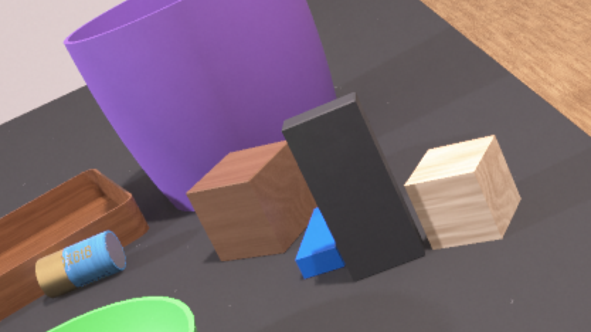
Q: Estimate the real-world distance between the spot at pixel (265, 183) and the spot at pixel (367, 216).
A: 11.4 cm
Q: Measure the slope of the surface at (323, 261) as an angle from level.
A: 90 degrees
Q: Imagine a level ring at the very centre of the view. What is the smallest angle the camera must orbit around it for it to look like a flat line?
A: 18 degrees
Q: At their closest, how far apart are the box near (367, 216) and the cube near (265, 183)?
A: 8.0 cm
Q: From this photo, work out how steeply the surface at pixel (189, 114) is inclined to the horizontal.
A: 84 degrees
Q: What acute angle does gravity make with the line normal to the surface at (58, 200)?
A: 90 degrees
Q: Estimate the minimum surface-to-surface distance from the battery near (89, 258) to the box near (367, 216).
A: 23.7 cm
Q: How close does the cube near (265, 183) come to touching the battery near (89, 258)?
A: 10.3 cm
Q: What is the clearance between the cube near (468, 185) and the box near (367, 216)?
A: 0.5 cm
